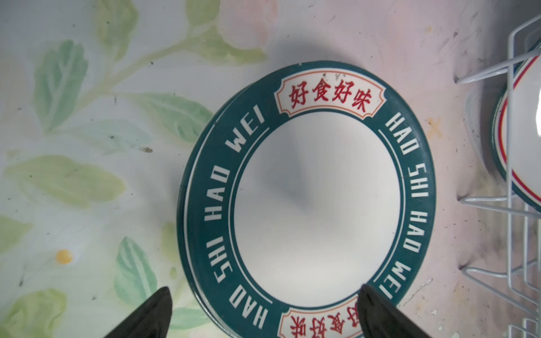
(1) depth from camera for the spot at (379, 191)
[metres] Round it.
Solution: about 0.15 metres
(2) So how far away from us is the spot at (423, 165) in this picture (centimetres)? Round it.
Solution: about 14 centimetres
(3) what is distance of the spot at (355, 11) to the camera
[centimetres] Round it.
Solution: about 15 centimetres
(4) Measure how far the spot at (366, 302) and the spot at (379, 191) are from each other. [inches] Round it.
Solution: about 4 inches
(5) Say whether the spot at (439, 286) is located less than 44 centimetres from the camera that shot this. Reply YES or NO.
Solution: YES
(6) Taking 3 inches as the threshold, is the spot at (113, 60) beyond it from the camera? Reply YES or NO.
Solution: YES
